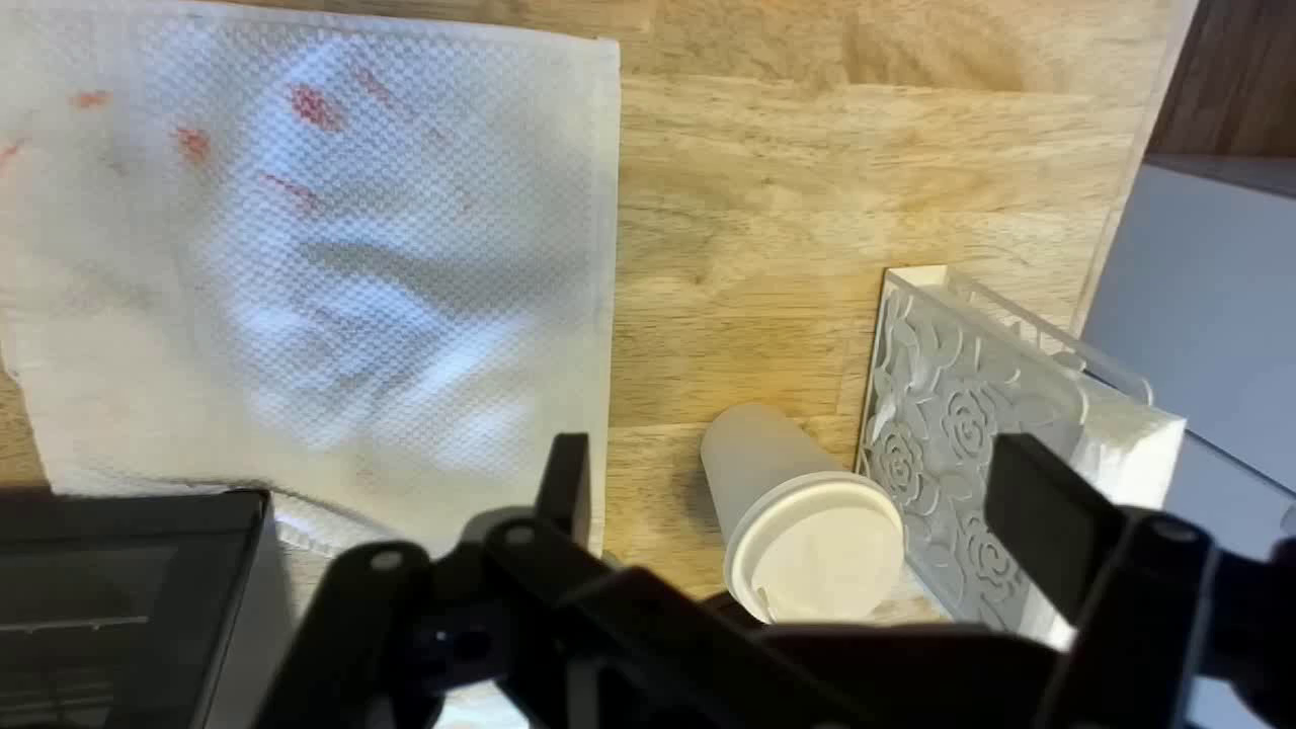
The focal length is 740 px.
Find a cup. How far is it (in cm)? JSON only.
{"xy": [812, 533], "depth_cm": 34.8}
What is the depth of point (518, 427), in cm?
41.9
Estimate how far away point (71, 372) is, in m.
0.351
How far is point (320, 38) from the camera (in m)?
0.311
